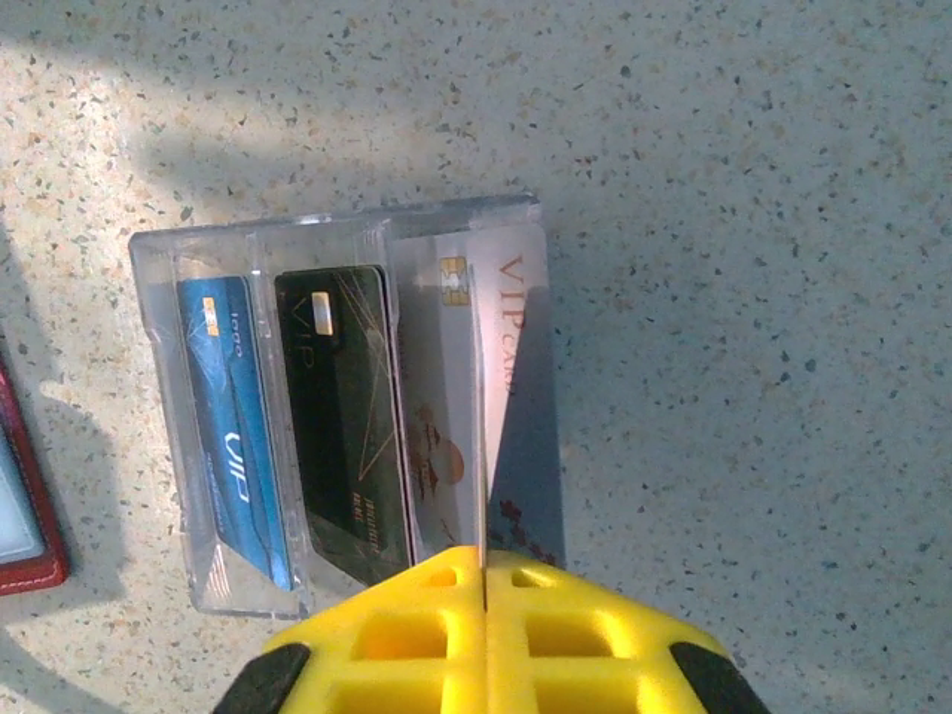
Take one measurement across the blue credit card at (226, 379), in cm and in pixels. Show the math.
Actual size ≈ 8.4 cm
Endpoints: (211, 277), (255, 566)
Apparent size = √((255 - 211)² + (566 - 277)²) = 292 px
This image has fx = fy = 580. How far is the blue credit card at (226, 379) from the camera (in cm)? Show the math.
Depth = focal length · actual size / apparent size = 580 · 8.4 / 292 = 16.7 cm
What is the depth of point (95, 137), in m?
0.181
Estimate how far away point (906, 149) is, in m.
0.176
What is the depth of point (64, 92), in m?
0.179
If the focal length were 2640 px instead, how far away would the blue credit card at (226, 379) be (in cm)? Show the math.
Depth = focal length · actual size / apparent size = 2640 · 8.4 / 292 = 75.9 cm
